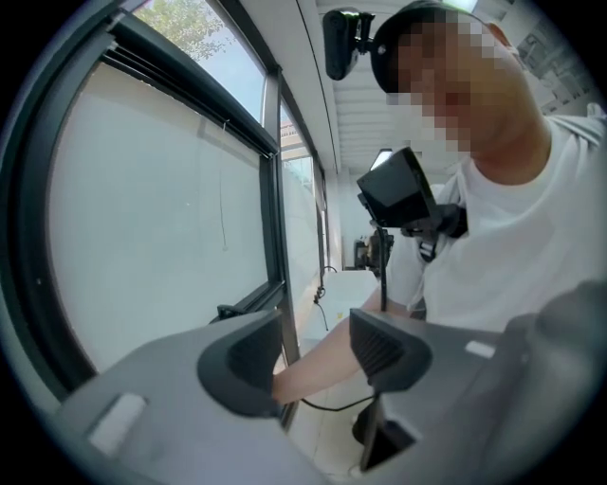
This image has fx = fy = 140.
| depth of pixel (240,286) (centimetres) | 50.7 |
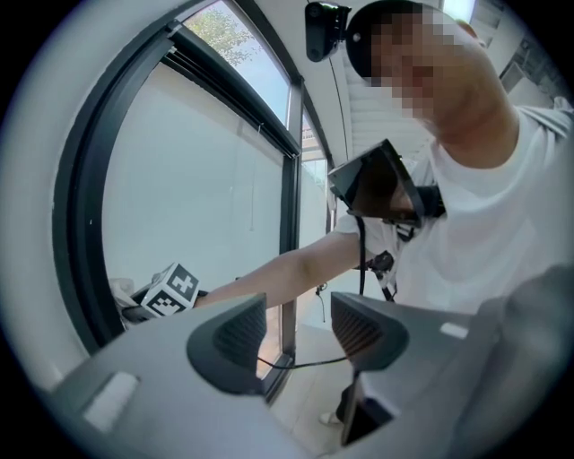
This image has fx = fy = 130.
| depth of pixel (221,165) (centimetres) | 39.8 |
